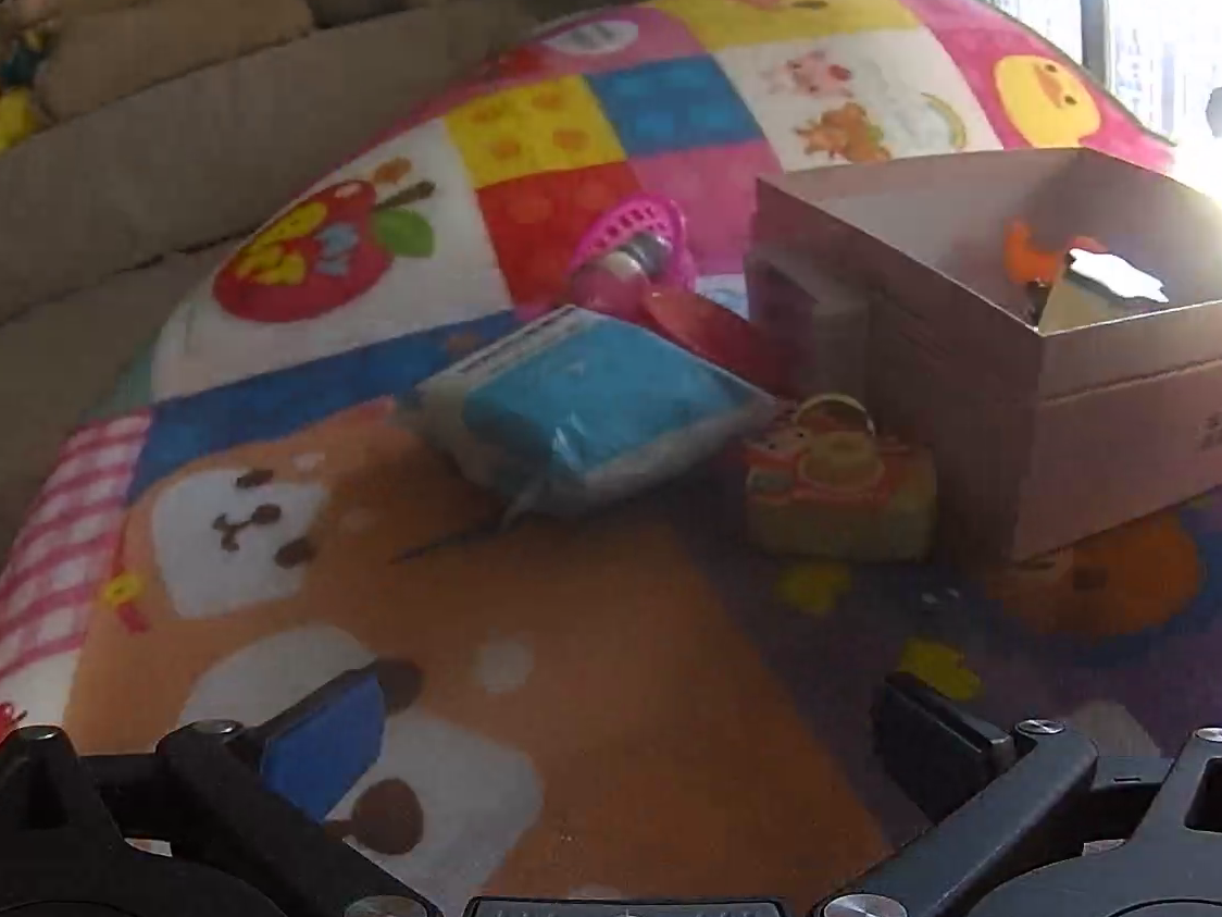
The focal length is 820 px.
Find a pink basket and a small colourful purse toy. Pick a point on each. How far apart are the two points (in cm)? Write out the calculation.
Pink basket: pixel (644, 232), depth ~ 34.9 cm
Small colourful purse toy: pixel (839, 470), depth ~ 21.8 cm
Offset across the image ~ 11.9 cm
Depth offset = 34.9 - 21.8 = 13.1 cm
Total distance = sqrt(offset across the image**2 + depth offset**2) = sqrt(11.9**2 + 13.1**2) = 17.7 cm
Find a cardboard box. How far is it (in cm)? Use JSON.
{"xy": [1163, 407], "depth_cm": 19.3}
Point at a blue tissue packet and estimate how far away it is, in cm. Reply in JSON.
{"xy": [587, 407], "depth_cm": 22.9}
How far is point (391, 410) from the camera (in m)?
0.345
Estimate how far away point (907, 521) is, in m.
0.213
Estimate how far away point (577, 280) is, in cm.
32.6
